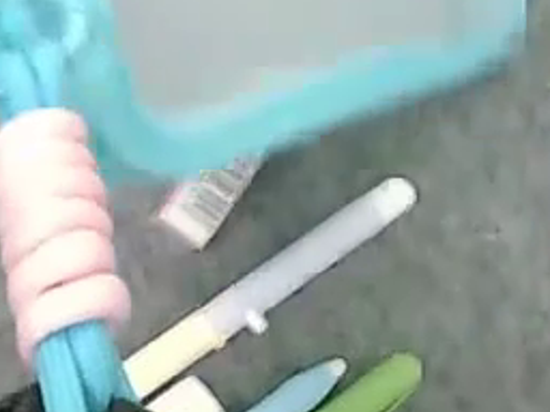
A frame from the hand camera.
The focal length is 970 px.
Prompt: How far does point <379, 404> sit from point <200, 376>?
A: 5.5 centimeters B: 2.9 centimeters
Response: A: 5.5 centimeters

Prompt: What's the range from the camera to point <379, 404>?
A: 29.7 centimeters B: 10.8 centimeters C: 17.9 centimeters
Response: A: 29.7 centimeters

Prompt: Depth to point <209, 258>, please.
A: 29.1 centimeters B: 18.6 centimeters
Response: A: 29.1 centimeters

